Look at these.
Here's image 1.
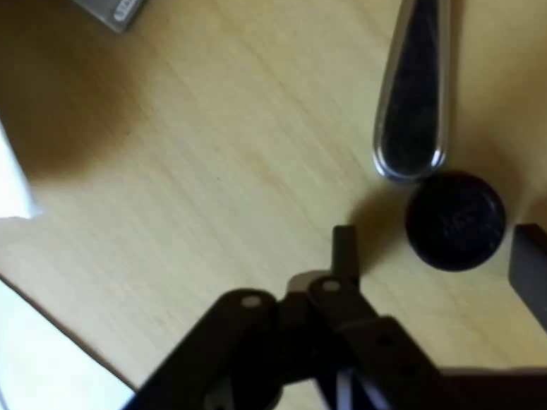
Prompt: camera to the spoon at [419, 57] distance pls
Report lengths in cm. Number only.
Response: 15.0

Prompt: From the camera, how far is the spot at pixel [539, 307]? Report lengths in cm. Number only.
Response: 13.6

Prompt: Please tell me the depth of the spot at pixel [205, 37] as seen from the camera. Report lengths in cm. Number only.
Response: 16.4

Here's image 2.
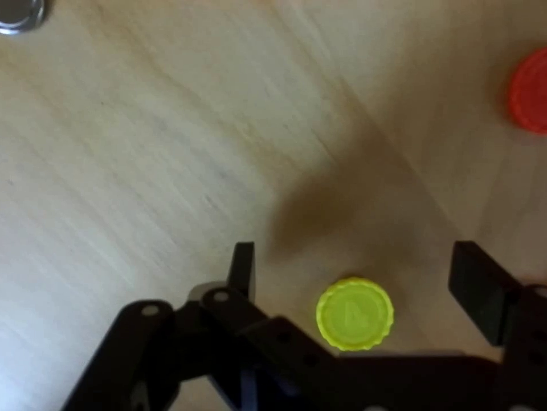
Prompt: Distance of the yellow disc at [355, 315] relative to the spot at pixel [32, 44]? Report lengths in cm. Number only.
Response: 16.2

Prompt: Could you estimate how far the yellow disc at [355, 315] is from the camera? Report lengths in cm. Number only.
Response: 17.4

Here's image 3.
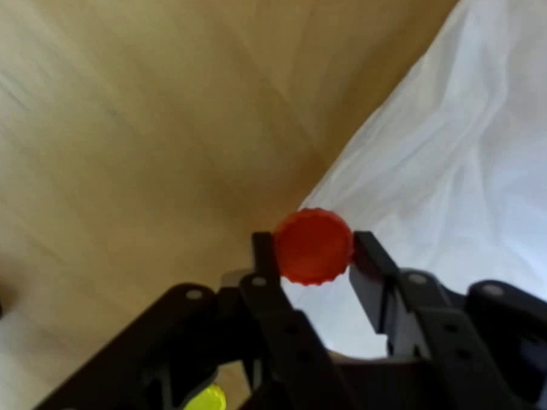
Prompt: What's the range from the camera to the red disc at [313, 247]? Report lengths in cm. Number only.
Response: 16.4

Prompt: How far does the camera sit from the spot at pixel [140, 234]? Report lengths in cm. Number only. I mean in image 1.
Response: 17.9

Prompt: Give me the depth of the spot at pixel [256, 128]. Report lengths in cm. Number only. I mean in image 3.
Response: 17.0

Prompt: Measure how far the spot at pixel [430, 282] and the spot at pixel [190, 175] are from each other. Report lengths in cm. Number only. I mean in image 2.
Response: 10.9

